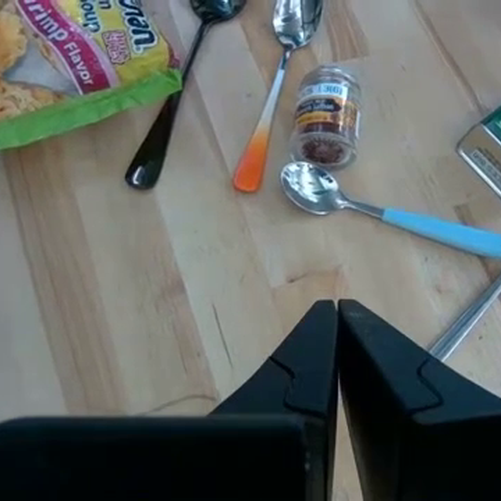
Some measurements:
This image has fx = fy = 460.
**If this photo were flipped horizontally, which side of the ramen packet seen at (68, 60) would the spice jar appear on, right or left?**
left

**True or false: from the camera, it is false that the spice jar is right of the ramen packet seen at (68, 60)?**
false

